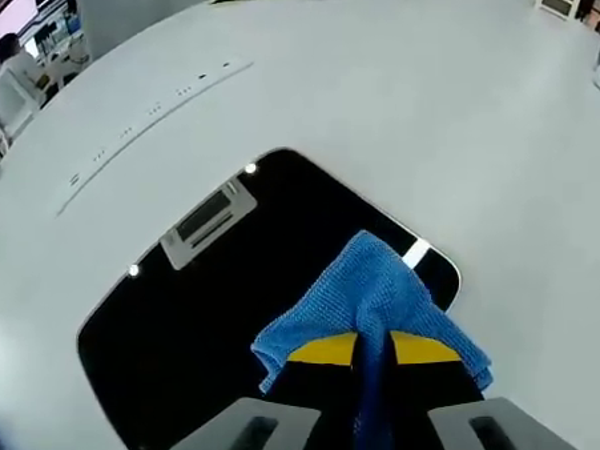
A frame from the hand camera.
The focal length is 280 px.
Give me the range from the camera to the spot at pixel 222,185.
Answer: 19.7 centimetres
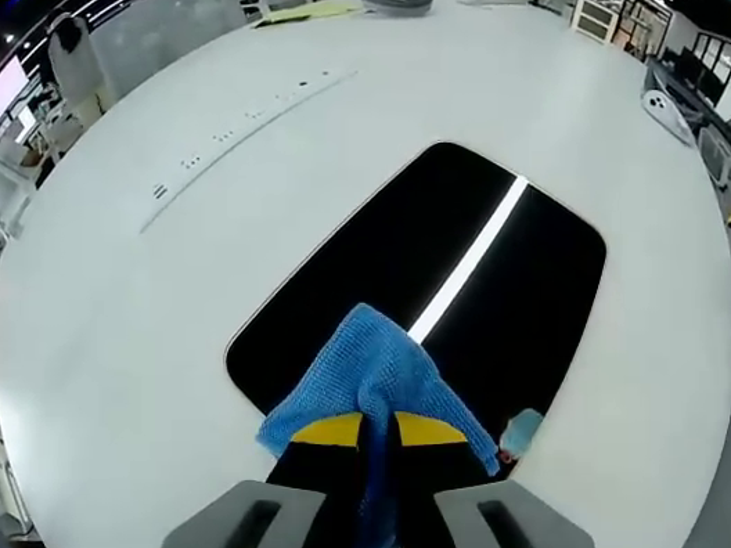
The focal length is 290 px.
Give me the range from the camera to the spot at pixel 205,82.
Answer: 35.2 centimetres
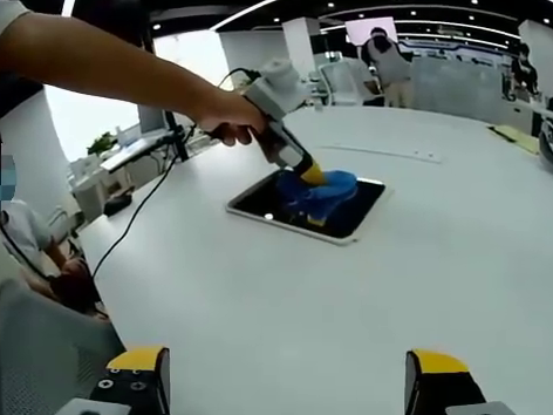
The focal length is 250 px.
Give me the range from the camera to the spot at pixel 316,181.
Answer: 36.6 centimetres
